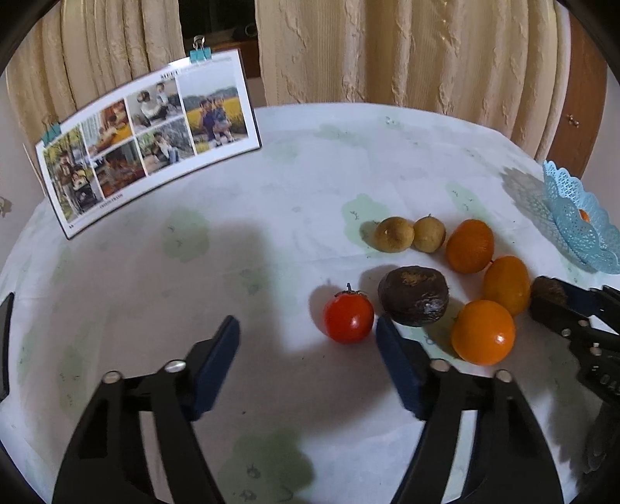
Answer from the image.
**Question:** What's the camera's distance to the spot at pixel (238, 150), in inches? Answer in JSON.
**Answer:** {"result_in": 10.4}

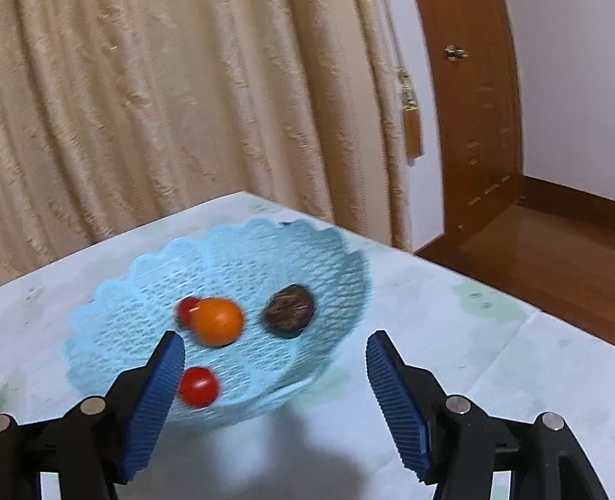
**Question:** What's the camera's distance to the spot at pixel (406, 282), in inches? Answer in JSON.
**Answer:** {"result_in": 11.0}

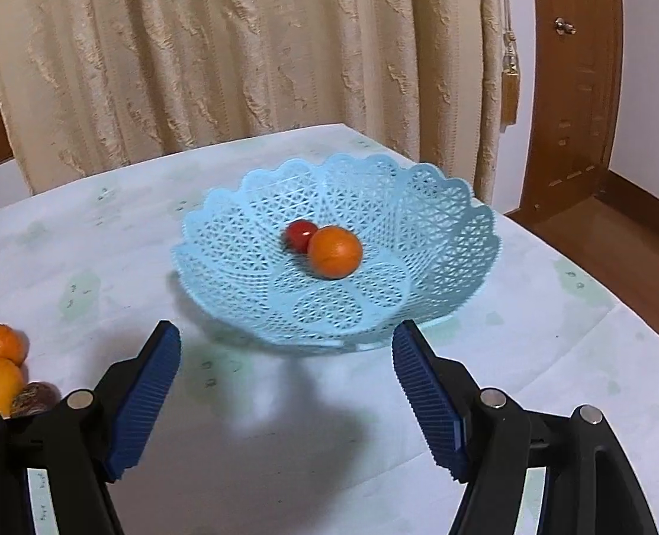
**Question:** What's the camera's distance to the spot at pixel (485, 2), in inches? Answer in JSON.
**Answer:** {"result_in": 26.3}

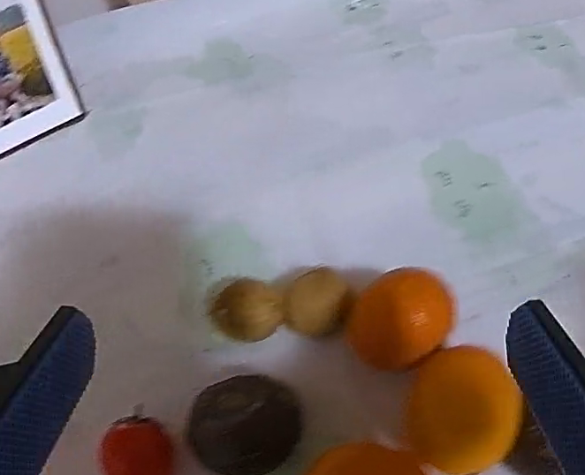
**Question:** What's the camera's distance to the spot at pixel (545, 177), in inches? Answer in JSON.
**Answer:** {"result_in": 9.9}

